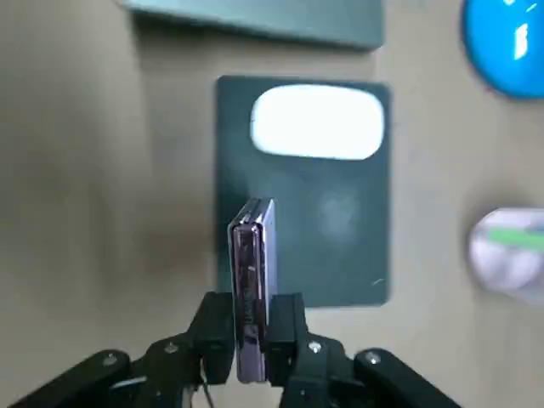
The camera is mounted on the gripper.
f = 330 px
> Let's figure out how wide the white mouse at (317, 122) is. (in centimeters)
6.2 cm
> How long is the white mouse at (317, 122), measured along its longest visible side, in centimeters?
11.8 cm
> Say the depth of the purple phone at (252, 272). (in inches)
4.8 in
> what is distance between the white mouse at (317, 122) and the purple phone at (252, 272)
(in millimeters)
191 mm
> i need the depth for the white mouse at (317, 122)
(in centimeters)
28.0 cm
